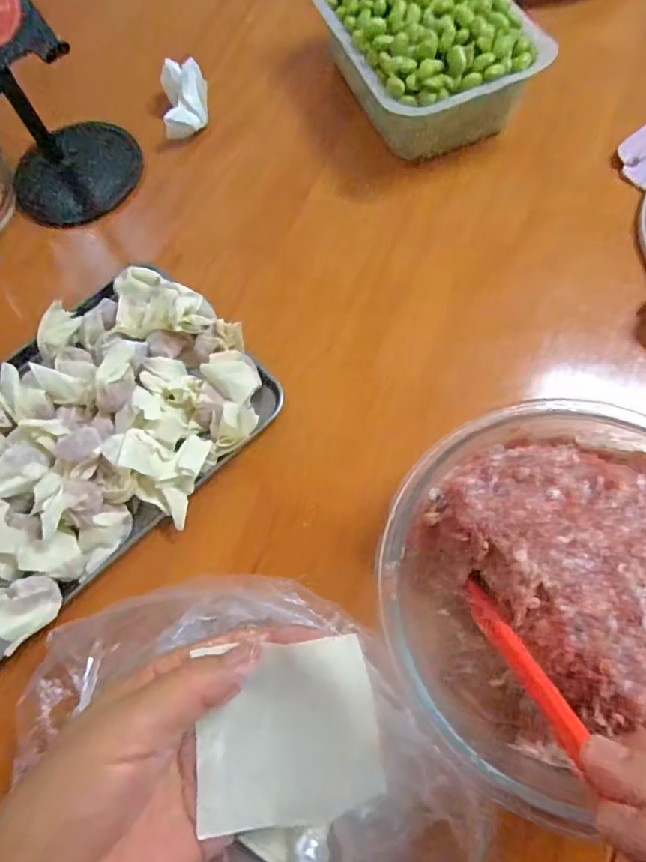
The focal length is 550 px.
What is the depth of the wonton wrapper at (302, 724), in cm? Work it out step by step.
Endpoints: (290, 643), (290, 828)
Physical span ≈ 7.5 cm
Span in pixels = 828 − 643 = 185 px
Depth = focal length × physical span / span in pixels = 550 × 7.5 / 185 = 22.3 cm
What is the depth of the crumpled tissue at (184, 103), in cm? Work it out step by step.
Endpoints: (169, 58), (176, 140)
Physical span ≈ 6.1 cm
Span in pixels = √((176 − 169)² + (140 − 58)²) = 82 px
Depth = focal length × physical span / span in pixels = 550 × 6.1 / 82 = 40.9 cm
